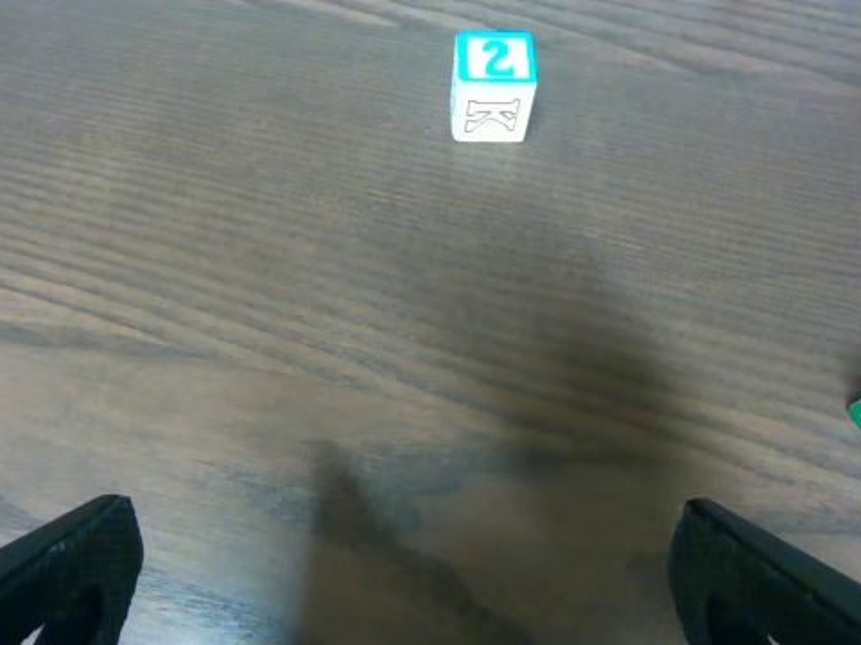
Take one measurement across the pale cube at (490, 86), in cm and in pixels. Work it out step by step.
True size ≈ 3.0 cm
Edges: (452, 86), (535, 86)
Size in the image = 535 - 452 = 83 px
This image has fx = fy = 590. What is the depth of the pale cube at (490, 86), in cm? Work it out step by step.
Distance = focal length * true size / size in the image = 590 * 3.0 / 83 = 21.3 cm
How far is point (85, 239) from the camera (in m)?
0.216
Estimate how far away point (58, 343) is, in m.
0.196
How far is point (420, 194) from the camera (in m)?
0.225
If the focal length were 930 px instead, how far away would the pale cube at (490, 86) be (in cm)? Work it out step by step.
Distance = focal length * true size / size in the image = 930 * 3.0 / 83 = 33.6 cm
